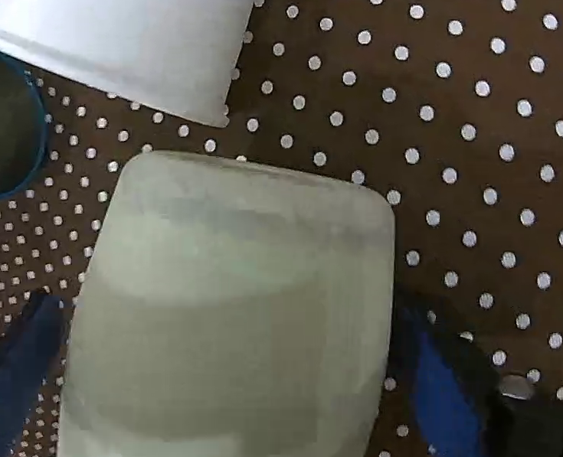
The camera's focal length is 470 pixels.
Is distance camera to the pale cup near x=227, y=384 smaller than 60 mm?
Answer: no
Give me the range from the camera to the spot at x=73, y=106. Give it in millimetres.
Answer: approximately 164 mm
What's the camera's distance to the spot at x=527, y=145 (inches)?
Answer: approximately 4.2 in
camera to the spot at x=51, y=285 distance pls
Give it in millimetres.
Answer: approximately 184 mm
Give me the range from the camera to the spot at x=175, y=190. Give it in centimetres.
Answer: approximately 9.3 cm
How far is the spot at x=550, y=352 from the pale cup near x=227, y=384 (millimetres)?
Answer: approximately 86 mm
